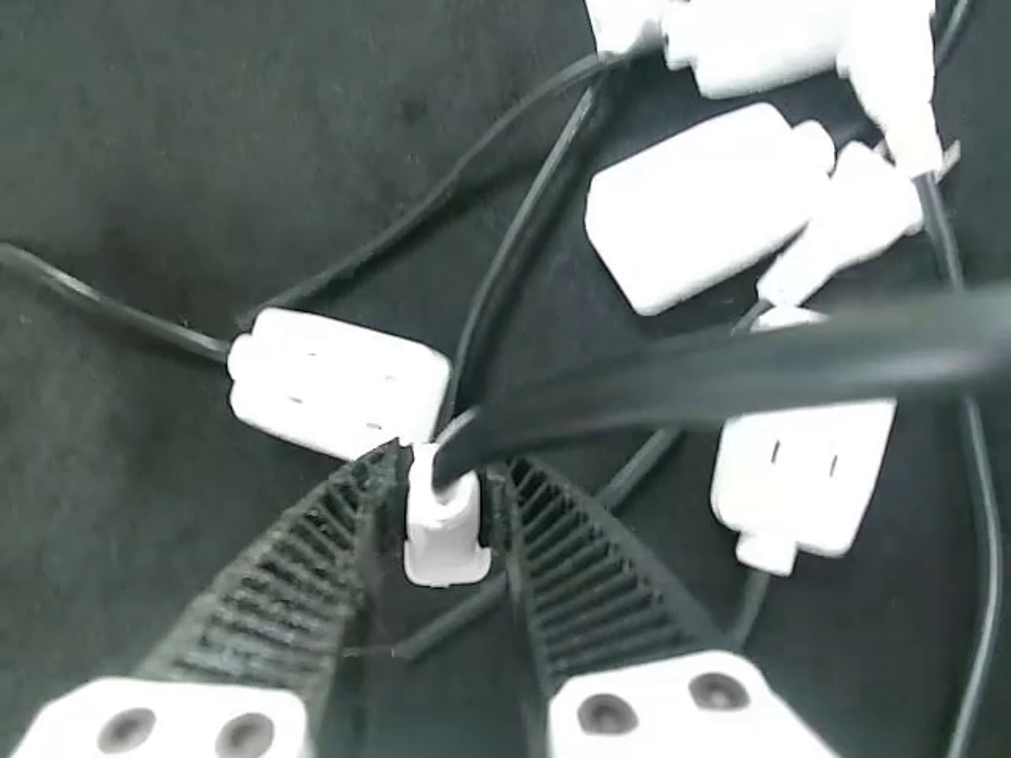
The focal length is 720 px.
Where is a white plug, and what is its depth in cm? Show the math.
Pixel: (443, 529)
Edges: (406, 515), (479, 515)
Size in pixels = 479 - 406 = 73 px
Actual size: about 1.2 cm
Distance from the camera = focal length * actual size / size in pixels = 720 * 1.2 / 73 = 11.8 cm
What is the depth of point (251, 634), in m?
0.087
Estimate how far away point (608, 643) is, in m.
0.087
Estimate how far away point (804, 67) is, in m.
0.174
